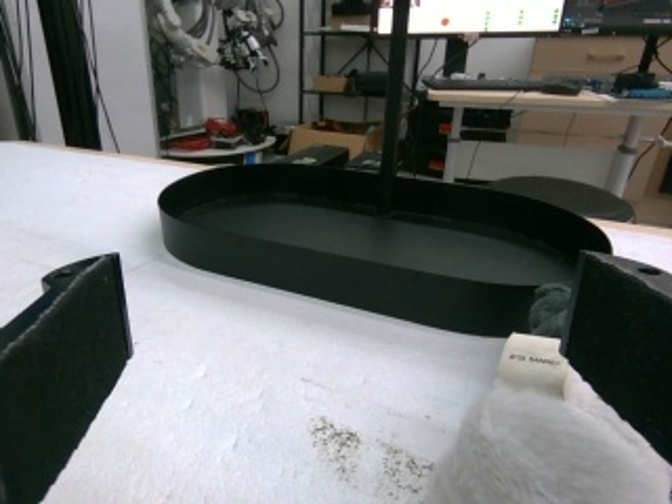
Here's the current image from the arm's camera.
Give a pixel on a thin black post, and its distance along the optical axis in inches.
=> (391, 103), 12.8 inches
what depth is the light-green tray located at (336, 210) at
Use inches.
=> I can't tell, because I don't see any light-green tray.
